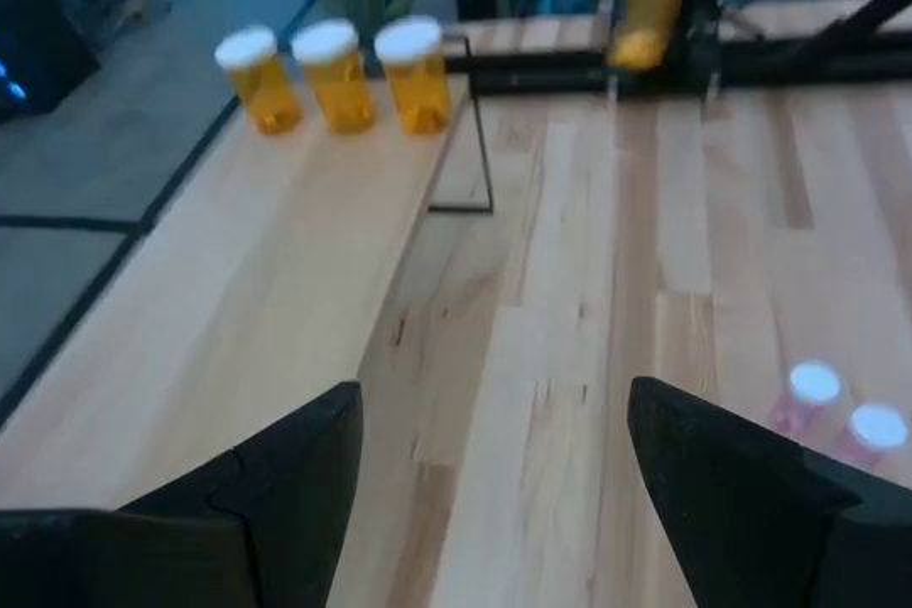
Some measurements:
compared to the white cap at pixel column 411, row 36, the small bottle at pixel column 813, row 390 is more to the right in this shot.
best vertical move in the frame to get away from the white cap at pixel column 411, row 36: down
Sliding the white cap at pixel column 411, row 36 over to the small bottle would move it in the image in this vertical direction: down.
